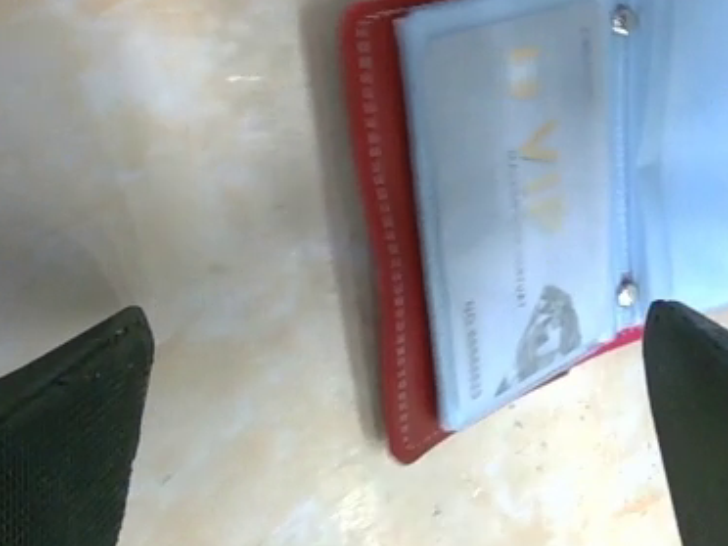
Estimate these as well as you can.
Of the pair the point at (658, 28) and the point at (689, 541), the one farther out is the point at (658, 28).
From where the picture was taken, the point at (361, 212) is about 18.0 cm away.
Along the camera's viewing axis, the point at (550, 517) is 24.3 cm out.
